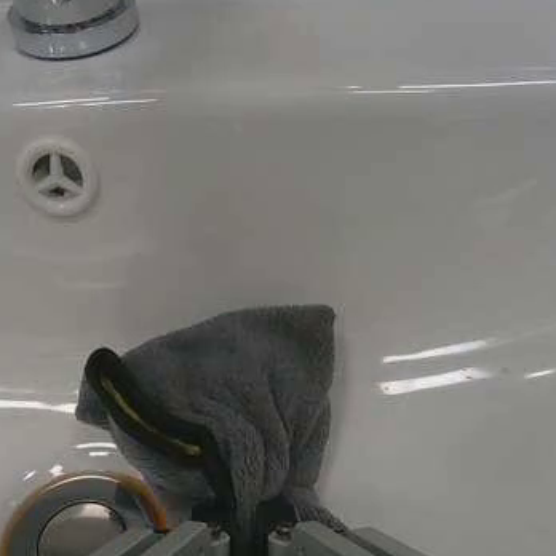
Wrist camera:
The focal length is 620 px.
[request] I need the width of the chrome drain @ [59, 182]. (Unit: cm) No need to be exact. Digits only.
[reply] 3
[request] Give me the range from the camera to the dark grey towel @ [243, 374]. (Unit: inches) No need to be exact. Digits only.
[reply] 8
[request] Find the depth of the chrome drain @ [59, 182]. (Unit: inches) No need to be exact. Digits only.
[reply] 9
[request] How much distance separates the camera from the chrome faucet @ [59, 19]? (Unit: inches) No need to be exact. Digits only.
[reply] 9
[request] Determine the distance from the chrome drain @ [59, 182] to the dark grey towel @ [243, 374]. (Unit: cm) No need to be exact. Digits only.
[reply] 10
